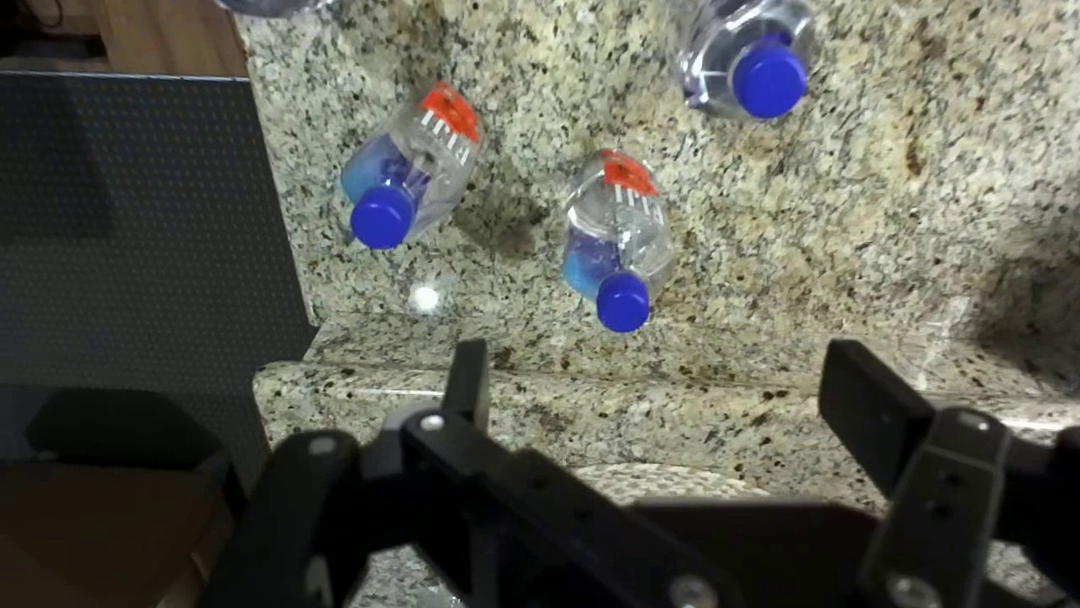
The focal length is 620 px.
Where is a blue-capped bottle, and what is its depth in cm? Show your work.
Pixel: (407, 174)
Edges: (375, 134), (451, 211)
Span in the image = √((451 − 375)² + (211 − 134)²) = 108 px
True span ≈ 6.5 cm
Distance = focal length × true span / span in the image = 620 × 6.5 / 108 = 37.3 cm
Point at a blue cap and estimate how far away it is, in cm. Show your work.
Pixel: (624, 292)
Edges: (619, 272), (626, 332)
Span in the image = √((626 − 619)² + (332 − 272)²) = 60 px
True span ≈ 3.5 cm
Distance = focal length × true span / span in the image = 620 × 3.5 / 60 = 36.2 cm
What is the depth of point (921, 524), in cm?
8.2
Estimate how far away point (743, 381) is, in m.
0.510
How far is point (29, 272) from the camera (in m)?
1.638
